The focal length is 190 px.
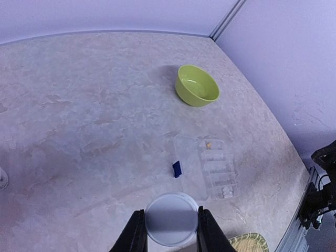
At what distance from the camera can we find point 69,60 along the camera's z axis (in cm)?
34.8

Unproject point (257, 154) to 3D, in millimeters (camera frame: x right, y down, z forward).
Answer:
(238, 76, 454)

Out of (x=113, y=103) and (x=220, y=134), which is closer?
(x=113, y=103)

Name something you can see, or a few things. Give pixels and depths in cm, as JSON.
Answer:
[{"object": "white pill bottle", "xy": [172, 218], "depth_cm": 8.7}, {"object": "green bowl", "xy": [197, 85], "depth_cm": 46.4}, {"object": "organiser box", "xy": [215, 168], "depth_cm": 36.4}, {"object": "table", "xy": [78, 105], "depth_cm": 30.7}]

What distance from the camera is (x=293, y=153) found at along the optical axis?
22.10 inches

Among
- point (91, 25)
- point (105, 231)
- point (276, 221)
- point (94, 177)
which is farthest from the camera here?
point (91, 25)

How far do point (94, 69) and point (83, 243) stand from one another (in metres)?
0.332

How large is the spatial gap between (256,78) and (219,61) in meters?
0.207

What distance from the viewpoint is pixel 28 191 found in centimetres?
19.9

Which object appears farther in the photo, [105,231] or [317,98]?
[317,98]

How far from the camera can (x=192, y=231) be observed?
0.084 m

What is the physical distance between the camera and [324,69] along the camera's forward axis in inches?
19.12

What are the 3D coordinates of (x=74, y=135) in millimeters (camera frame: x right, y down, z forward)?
(-152, 15, 276)

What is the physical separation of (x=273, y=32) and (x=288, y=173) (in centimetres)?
53.9

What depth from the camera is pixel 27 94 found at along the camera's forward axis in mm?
267

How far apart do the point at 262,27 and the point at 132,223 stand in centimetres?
82.1

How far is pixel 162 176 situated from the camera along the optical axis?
1.010ft

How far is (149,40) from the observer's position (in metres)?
0.516
